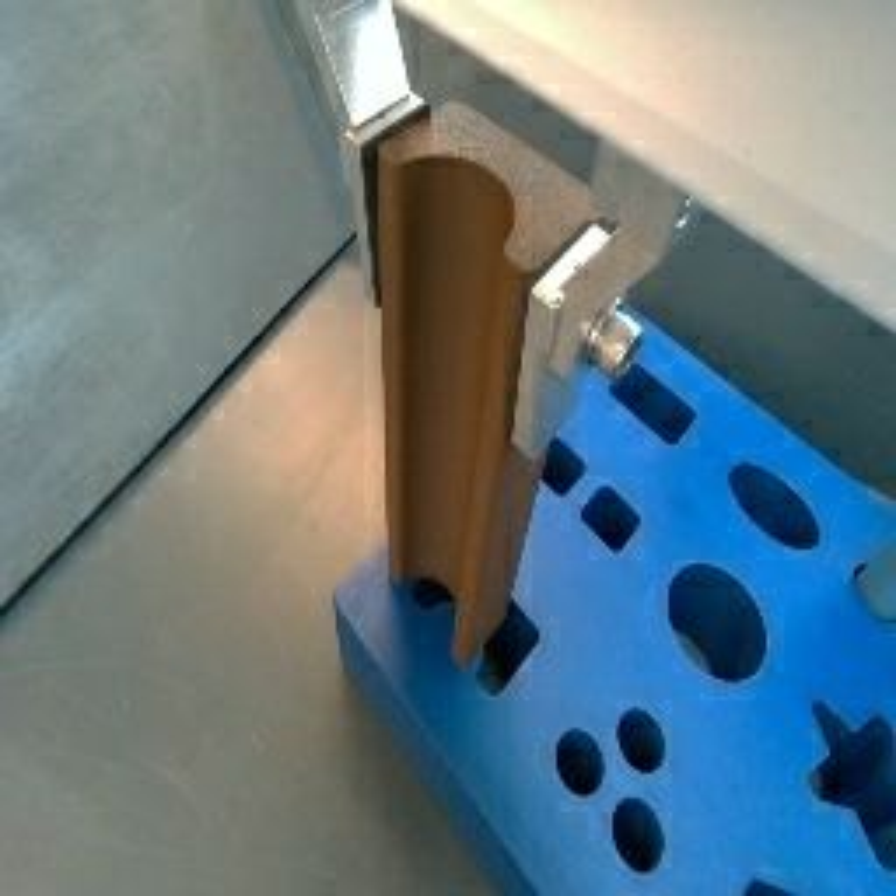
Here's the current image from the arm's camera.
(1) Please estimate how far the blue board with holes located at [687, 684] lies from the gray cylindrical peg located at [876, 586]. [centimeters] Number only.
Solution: 9.8
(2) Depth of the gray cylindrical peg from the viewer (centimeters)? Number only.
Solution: 24.2
